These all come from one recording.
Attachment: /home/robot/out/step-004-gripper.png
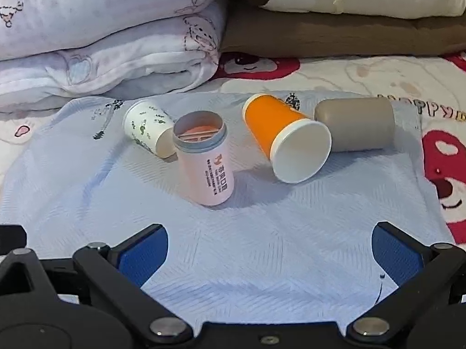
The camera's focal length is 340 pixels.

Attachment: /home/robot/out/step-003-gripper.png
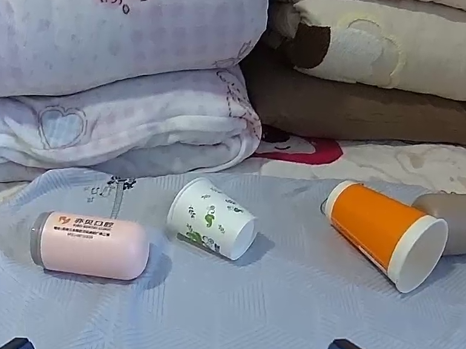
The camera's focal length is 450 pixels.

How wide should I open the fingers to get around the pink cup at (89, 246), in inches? 2.5 inches
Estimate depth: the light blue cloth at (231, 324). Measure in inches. 16.9 inches
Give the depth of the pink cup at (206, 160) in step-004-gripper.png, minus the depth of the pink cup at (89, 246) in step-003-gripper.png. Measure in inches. -2.7 inches
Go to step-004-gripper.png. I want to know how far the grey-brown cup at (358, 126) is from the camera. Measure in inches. 18.0 inches
